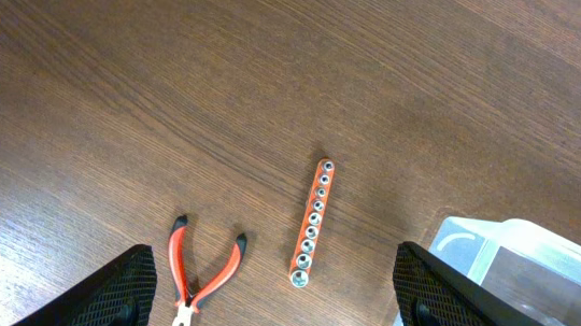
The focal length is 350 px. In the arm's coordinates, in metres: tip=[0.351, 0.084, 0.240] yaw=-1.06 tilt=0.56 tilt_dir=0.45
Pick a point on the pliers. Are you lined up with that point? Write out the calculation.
Pliers: pixel (188, 300)
Spot straight below the gripper: (267, 198)
Error right in the image ≈ -0.072 m
Error up in the image ≈ -0.094 m
Image right, in the arm's axes = (cos(yaw), sin(yaw)) = (cos(-1.06), sin(-1.06)) = (0.489, -0.872)
Image up, in the arm's axes = (-sin(yaw), cos(yaw)) = (0.872, 0.489)
Move = error right × image right + error up × image up = -0.072 × (0.489, -0.872) + (-0.094) × (0.872, 0.489) = (-0.117, 0.017) m
Target = tip + move = (0.351, 0.084) + (-0.117, 0.017) = (0.234, 0.101) m
Length of the move = √((-0.117)² + 0.017²) = 0.118 m
Lined up (within 0.02 m)? 0.118 ≥ 0.02, so no
